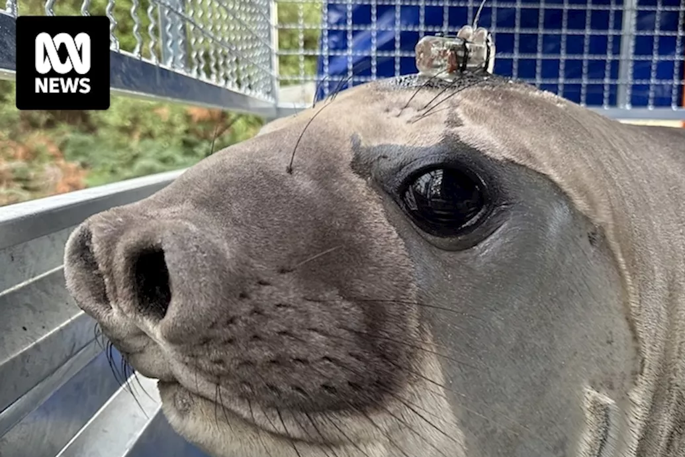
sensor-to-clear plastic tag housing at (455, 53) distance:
74.3 cm
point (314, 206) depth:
62.4 cm
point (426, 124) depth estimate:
66.9 cm
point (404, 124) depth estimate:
67.2 cm
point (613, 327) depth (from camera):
66.5 cm
